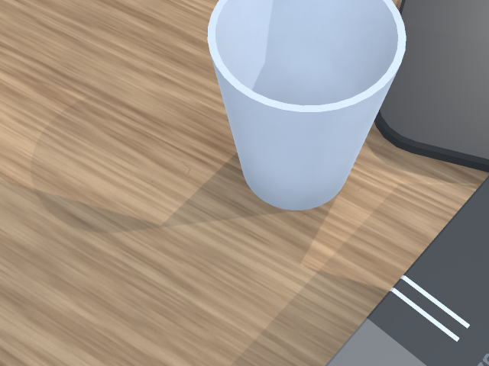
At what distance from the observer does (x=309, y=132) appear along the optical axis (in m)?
0.268

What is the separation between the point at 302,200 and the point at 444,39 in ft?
0.421

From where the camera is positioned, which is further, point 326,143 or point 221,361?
point 221,361

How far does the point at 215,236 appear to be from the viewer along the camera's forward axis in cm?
33.6

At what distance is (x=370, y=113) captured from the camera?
10.86 inches

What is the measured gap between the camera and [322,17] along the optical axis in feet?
1.015

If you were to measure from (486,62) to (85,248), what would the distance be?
0.226m

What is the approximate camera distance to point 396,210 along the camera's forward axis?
34.2 cm

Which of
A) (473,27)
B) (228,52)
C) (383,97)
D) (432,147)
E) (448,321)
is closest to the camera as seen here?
(448,321)

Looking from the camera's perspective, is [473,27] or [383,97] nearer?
[383,97]

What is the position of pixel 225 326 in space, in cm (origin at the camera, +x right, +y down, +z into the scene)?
(-0.8, 6.4, 31.4)

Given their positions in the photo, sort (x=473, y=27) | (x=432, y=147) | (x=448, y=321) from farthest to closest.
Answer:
(x=473, y=27) > (x=432, y=147) > (x=448, y=321)

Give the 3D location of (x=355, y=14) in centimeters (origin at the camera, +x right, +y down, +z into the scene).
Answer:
(4.7, -7.1, 29.9)

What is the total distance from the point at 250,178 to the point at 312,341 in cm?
8.0

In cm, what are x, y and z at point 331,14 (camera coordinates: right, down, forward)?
(3.8, -7.3, 30.7)

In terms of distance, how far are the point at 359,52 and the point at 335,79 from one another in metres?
0.025

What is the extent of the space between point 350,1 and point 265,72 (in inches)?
2.16

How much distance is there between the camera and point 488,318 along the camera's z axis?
248 millimetres

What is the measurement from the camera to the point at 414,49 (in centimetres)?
37.9

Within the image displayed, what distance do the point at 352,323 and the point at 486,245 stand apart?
77mm

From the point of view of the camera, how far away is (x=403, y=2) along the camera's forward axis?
1.304 ft

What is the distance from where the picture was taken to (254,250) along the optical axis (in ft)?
1.091

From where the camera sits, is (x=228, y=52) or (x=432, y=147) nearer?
(x=228, y=52)
